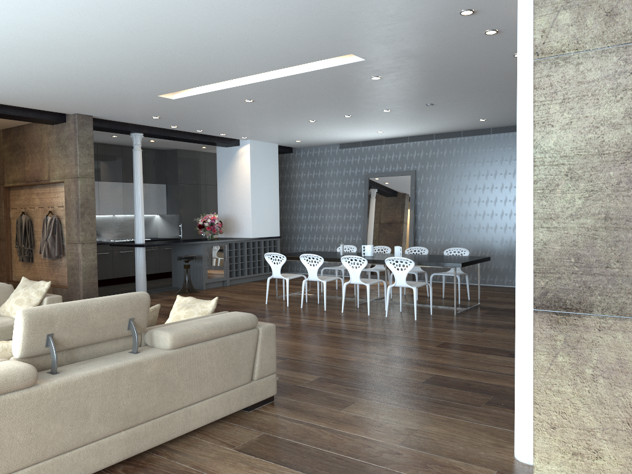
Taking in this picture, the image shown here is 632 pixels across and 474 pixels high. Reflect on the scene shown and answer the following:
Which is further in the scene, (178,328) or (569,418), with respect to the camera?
(178,328)

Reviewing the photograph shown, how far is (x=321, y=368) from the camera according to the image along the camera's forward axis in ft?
16.4

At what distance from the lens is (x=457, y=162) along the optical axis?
423 inches

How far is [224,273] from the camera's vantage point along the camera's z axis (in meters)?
10.9

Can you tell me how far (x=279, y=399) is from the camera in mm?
4183

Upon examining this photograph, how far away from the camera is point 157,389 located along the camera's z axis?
127 inches

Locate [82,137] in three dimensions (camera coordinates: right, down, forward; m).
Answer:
(-3.57, -1.52, 8.37)

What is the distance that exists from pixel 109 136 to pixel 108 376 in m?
8.71

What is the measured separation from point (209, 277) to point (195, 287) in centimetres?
32

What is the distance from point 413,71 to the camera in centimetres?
614

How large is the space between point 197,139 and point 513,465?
892cm

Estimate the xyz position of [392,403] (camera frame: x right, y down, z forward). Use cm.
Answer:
(57, 123, 404)

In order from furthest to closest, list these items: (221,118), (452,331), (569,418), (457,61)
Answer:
(221,118) → (452,331) → (457,61) → (569,418)

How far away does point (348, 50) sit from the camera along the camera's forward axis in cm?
534

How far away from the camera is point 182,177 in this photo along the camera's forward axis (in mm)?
12895

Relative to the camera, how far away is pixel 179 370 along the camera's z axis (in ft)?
11.1

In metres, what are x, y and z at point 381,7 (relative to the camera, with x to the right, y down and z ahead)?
(0.50, -1.77, 4.22)

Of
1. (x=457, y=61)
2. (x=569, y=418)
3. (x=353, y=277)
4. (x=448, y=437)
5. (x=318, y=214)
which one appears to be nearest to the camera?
(x=569, y=418)

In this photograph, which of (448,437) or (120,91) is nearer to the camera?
(448,437)

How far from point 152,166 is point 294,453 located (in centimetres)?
1057

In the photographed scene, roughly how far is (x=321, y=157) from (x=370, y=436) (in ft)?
31.7

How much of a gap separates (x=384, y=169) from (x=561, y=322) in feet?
31.8

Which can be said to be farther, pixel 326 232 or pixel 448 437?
pixel 326 232
